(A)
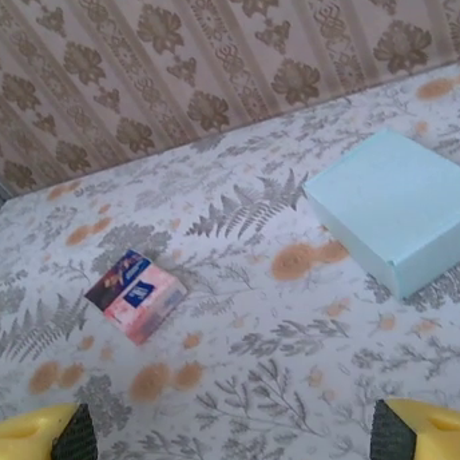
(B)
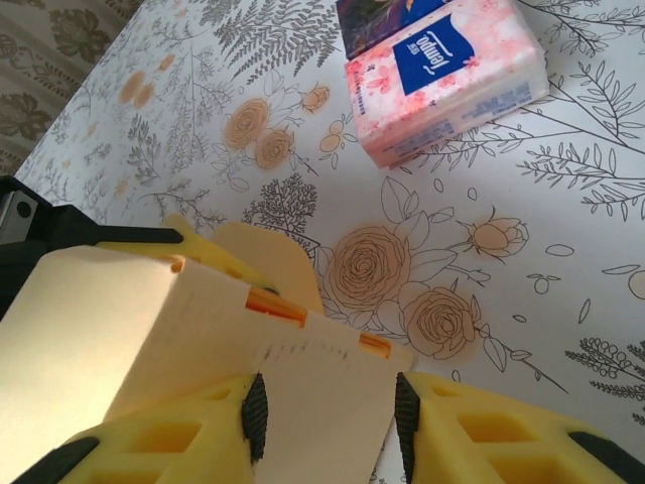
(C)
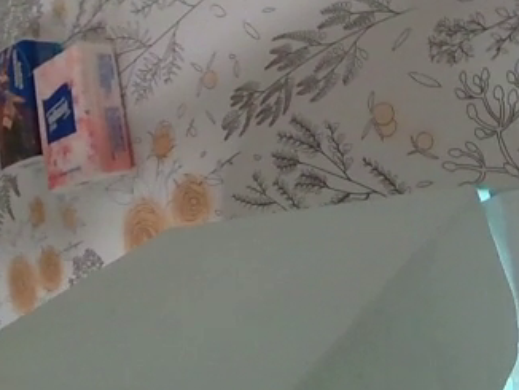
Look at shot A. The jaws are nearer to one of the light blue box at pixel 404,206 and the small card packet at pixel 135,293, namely the light blue box.
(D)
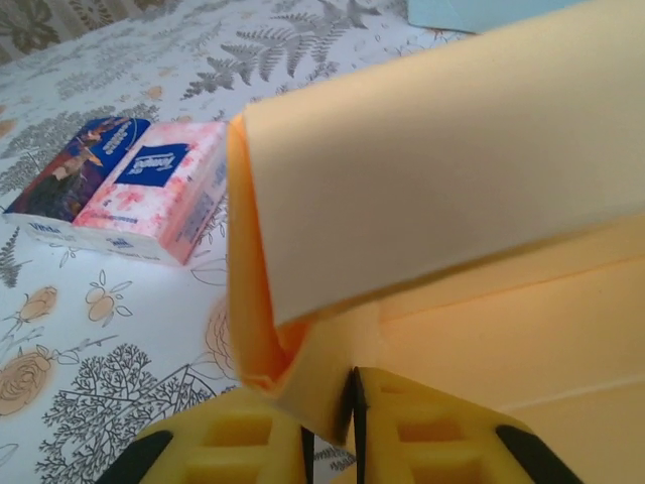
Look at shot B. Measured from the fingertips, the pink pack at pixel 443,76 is 12.5 centimetres away.
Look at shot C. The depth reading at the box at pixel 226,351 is 13.0 centimetres.
